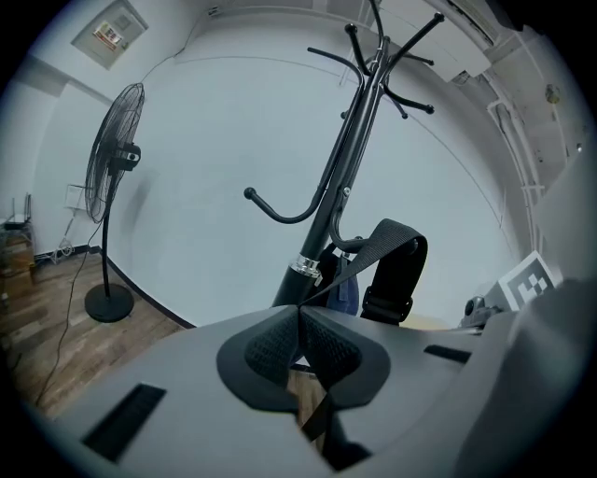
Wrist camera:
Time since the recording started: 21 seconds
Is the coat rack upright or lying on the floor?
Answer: The coat rack is standing upright.
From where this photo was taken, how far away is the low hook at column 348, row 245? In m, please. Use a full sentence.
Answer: The distance from the camera to the low hook at column 348, row 245 comes out to 0.16m.
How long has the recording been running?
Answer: 21 seconds
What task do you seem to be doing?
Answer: I seem to be handling a black strap with a buckle at the coat rack, either hanging it up or taking it off.
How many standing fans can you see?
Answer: Just one
